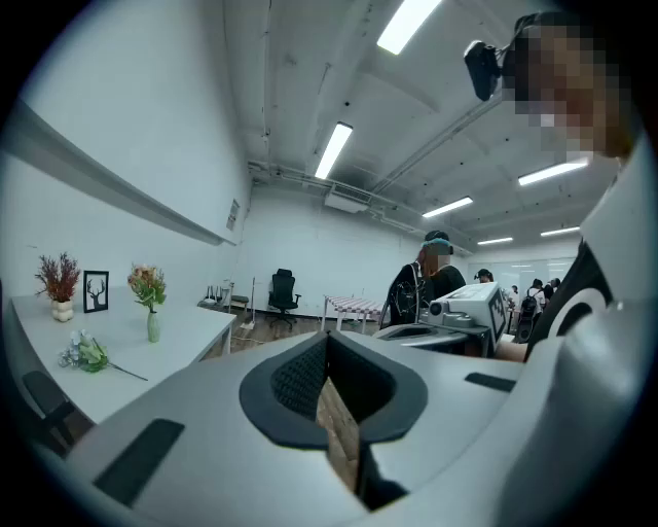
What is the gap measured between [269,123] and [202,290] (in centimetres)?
275.8

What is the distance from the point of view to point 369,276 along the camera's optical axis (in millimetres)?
3963

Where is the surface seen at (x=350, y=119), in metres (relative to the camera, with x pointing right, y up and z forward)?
(0.332, 1.994, 1.765)

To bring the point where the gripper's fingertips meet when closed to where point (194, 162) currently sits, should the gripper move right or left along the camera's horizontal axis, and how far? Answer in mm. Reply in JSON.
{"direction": "left", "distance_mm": 1348}

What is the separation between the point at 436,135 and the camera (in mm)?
1656

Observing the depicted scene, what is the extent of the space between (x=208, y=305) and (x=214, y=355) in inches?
35.34

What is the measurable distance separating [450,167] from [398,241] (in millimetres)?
2457

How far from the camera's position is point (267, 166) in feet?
8.586

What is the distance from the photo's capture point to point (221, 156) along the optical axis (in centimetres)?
159.5

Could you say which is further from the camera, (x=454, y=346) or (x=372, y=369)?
(x=454, y=346)

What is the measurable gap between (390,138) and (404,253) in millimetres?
3247

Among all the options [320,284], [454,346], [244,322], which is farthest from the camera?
[320,284]

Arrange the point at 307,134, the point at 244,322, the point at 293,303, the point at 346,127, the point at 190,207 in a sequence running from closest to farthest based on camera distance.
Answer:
1. the point at 190,207
2. the point at 346,127
3. the point at 307,134
4. the point at 244,322
5. the point at 293,303

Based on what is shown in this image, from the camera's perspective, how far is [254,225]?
327.9cm

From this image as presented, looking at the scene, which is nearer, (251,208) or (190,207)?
(190,207)

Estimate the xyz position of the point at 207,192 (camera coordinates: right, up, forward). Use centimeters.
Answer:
(-147.9, 81.7, 155.0)

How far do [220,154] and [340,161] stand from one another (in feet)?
6.804

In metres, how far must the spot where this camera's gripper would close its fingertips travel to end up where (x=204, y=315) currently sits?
1.113

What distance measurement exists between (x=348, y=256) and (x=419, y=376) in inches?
150.85

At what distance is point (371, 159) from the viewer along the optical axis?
2511 millimetres

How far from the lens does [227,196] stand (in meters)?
2.161

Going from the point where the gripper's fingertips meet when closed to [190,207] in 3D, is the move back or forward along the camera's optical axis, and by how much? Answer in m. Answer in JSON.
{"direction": "forward", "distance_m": 1.192}

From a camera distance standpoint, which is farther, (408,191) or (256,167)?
(408,191)

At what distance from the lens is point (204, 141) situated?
1131mm

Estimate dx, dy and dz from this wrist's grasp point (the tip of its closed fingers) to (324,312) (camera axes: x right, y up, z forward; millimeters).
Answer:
(-56, -977, 2780)

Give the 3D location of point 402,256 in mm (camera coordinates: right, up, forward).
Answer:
(2246, 65, 4332)

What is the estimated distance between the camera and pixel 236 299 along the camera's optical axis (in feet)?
8.874
